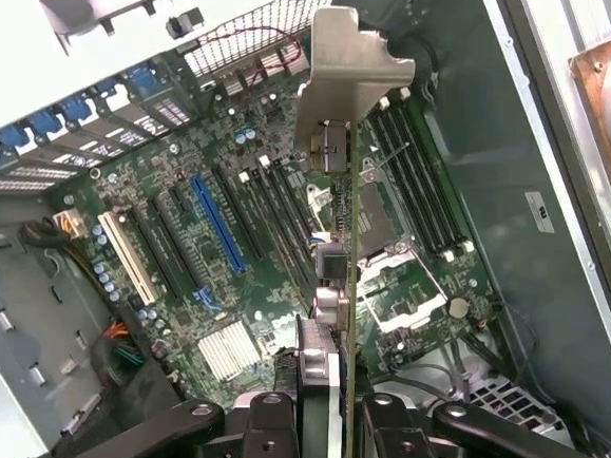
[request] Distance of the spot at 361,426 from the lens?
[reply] about 108 millimetres
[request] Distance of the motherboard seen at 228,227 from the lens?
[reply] about 367 millimetres
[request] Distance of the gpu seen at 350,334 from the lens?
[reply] about 125 millimetres
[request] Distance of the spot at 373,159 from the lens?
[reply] about 375 millimetres
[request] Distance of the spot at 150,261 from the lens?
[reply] about 363 millimetres
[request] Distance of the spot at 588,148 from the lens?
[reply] about 419 millimetres
